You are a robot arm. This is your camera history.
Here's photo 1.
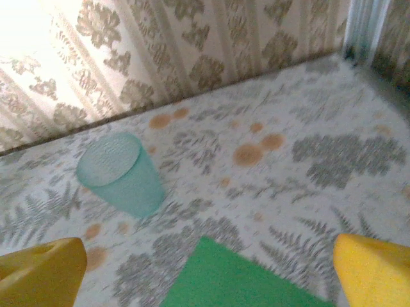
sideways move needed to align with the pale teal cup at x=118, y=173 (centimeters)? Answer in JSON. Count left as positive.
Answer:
{"left_cm": 9.7}
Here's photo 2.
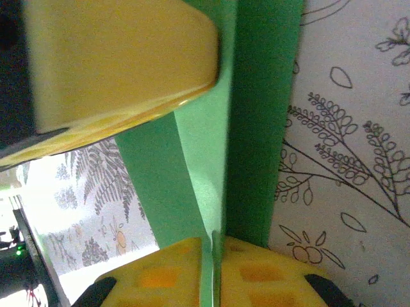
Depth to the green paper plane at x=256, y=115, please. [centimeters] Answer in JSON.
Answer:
{"value_cm": 7.7}
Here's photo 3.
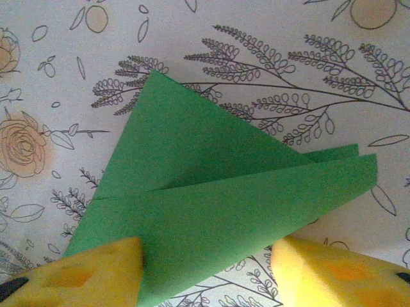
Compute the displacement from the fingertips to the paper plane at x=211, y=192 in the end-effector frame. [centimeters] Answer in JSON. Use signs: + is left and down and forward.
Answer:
{"left_cm": 0.0, "down_cm": -2.5, "forward_cm": -0.1}
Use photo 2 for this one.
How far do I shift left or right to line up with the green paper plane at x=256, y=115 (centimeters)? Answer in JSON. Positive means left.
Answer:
{"left_cm": -1.4}
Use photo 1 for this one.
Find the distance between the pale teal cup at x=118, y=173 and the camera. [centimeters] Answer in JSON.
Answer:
{"value_cm": 27.6}
